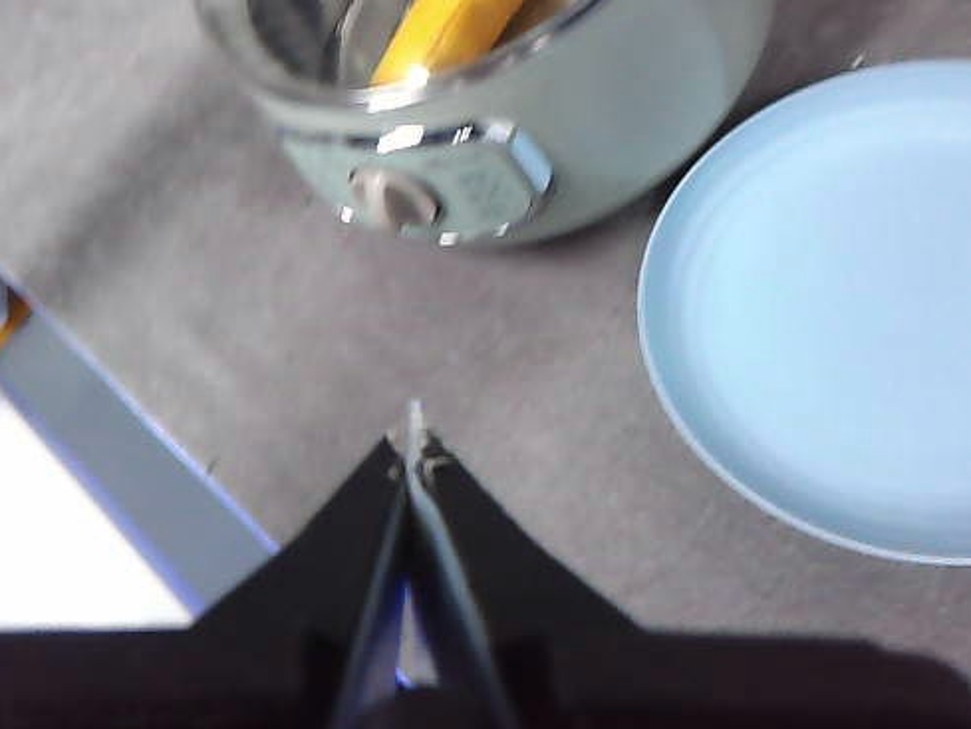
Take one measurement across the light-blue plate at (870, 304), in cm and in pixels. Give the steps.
Real size ≈ 19.2 cm
Edge pixels: (833, 78), (833, 543)
Size in the image = 543 - 78 = 465 px
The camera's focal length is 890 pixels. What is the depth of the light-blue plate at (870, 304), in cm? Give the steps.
Depth = focal length · real size / size in the image = 890 · 19.2 / 465 = 36.7 cm
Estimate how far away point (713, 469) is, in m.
0.359
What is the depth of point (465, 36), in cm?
41.0
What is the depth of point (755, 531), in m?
0.343
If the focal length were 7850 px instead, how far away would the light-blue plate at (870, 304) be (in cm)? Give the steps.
Depth = focal length · real size / size in the image = 7850 · 19.2 / 465 = 324.1 cm
